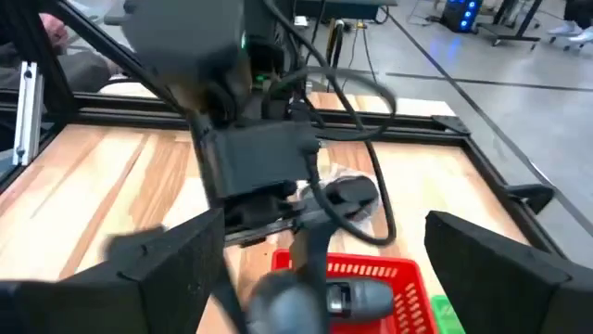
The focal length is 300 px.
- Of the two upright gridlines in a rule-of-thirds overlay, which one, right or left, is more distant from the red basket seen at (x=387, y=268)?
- Left
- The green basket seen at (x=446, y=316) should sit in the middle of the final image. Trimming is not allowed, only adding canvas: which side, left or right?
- Right
